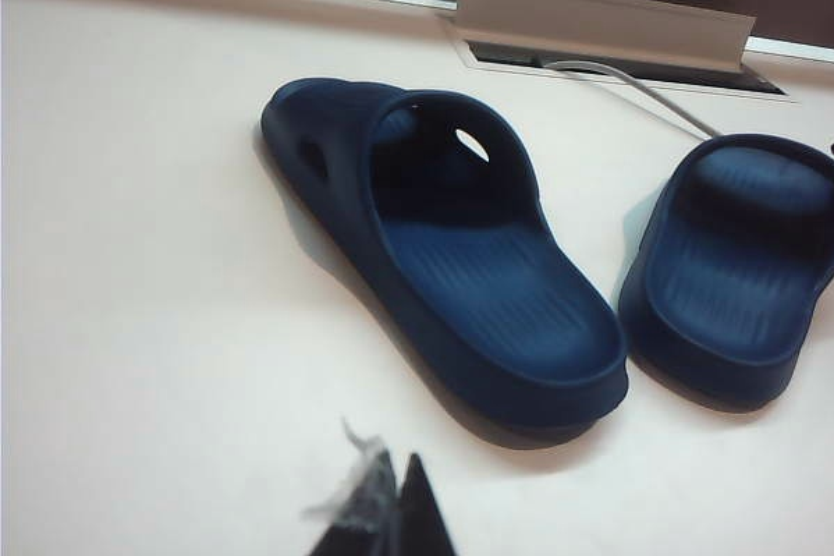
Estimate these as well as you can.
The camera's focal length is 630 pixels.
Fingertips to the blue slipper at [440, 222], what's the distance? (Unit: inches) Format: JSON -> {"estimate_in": 9.4}
